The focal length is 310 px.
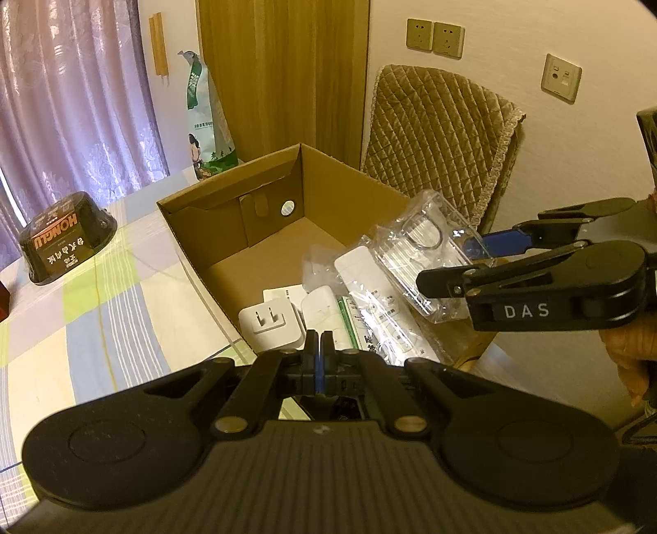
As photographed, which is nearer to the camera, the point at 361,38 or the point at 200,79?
the point at 200,79

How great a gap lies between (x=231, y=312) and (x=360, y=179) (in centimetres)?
21.9

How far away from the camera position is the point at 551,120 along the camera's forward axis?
46.9cm

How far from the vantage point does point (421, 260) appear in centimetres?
20.8

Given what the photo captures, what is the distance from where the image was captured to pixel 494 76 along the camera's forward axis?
0.52m

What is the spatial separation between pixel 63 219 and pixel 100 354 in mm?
246

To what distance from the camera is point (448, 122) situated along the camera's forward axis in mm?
631

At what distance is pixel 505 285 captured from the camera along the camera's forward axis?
115 mm

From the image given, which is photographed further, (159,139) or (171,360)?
(159,139)

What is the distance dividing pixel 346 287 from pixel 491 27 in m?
0.67

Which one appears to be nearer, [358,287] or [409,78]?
[358,287]

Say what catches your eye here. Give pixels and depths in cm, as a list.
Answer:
- plastic bag [369, 296]: 28.9 cm
- black bowl pack [66, 242]: 38.5 cm
- white plug adapter [270, 324]: 27.9 cm
- checked tablecloth [82, 328]: 32.7 cm
- open cardboard box [197, 234]: 36.7 cm
- green bag [205, 123]: 43.7 cm

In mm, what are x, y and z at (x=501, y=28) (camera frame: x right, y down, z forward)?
(395, -514, 435)

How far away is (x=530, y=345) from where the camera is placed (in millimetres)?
742

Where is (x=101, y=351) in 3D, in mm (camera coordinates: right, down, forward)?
(-283, 114, 308)

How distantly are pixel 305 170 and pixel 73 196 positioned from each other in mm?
419

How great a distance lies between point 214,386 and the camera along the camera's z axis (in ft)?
0.25

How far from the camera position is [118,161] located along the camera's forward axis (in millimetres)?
1153
